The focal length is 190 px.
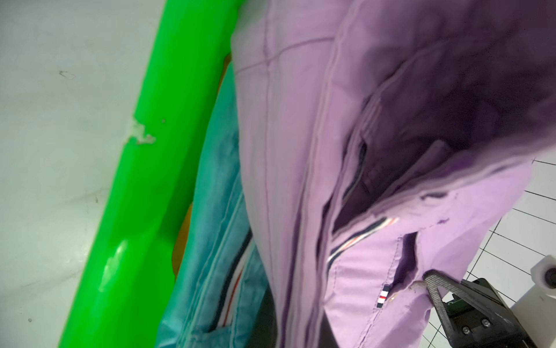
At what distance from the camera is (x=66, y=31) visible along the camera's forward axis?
0.108 m

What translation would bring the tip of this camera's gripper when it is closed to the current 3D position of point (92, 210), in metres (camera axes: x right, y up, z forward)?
(-0.140, 0.025, 0.048)

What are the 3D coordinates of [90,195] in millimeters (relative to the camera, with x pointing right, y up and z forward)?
(-138, -15, 140)

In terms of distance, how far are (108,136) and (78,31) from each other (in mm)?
57

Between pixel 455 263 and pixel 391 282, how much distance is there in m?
0.095

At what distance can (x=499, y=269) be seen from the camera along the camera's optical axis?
58.7 cm

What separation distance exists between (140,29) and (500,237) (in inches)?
36.70

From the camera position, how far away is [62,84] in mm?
114

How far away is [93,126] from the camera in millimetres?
127

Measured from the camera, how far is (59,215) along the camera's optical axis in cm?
13.4

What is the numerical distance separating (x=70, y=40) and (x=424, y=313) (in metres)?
0.378

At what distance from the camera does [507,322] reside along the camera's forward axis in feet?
0.603

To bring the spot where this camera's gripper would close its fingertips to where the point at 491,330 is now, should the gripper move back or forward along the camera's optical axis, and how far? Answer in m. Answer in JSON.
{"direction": "forward", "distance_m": 0.095}

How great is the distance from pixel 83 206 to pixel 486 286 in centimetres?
37.0

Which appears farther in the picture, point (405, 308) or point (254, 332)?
point (405, 308)

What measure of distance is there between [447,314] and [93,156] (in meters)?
0.352

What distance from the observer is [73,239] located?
0.143 metres

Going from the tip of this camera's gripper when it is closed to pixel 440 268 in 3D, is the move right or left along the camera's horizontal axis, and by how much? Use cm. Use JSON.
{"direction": "right", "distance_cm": 17.1}

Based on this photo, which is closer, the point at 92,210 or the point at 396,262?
the point at 92,210

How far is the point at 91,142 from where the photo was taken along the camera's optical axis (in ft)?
0.426

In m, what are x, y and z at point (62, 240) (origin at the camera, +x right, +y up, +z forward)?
(-0.158, -0.046, 0.140)

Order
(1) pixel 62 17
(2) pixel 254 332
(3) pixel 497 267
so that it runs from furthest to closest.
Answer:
(3) pixel 497 267
(1) pixel 62 17
(2) pixel 254 332

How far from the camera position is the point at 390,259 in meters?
0.174

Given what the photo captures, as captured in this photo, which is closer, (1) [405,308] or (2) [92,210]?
(2) [92,210]

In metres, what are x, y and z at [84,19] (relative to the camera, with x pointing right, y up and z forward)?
(-0.112, 0.082, 0.110)

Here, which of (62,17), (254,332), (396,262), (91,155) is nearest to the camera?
(254,332)

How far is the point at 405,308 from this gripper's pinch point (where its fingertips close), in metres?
0.193
